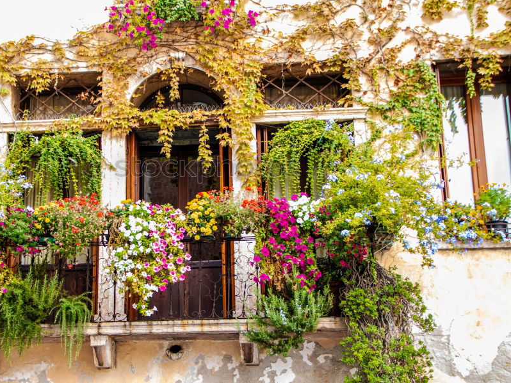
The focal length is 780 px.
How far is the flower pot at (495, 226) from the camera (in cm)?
779.7
